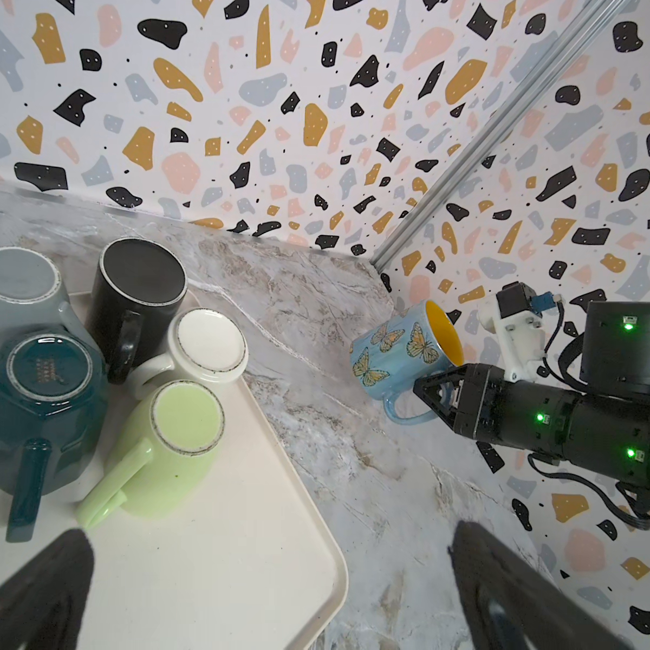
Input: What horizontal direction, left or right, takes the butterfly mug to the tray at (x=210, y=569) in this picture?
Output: left
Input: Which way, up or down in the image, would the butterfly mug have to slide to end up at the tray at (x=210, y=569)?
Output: down
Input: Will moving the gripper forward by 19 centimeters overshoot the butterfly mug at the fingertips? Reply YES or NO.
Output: NO
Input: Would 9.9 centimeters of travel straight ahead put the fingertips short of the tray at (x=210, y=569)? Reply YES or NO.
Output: YES
